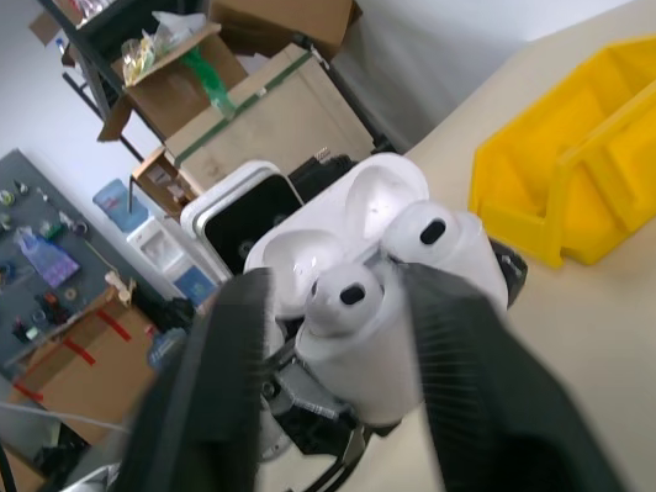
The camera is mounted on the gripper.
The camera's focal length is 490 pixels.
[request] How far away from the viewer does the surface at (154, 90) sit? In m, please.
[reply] About 0.970 m.
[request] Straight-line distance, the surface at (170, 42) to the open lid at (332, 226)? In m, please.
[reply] About 0.934 m.
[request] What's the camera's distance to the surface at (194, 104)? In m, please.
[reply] About 0.997 m.
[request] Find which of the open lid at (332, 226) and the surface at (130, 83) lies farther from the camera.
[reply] The surface at (130, 83).
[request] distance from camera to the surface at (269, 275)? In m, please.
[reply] About 0.092 m.
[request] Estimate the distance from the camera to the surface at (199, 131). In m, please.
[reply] About 0.987 m.
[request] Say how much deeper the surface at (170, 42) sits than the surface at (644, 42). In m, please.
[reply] About 0.552 m.
